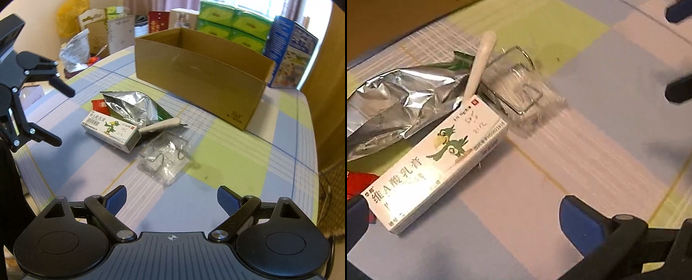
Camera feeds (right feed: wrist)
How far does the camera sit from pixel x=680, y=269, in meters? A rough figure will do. ~0.07 m.
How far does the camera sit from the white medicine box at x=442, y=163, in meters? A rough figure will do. ~0.24 m.
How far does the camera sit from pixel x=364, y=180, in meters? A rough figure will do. ~0.25 m.
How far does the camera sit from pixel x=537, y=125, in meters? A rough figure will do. ~0.31 m.
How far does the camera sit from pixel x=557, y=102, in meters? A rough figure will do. ~0.33 m.
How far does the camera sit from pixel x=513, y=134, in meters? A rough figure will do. ~0.31 m.
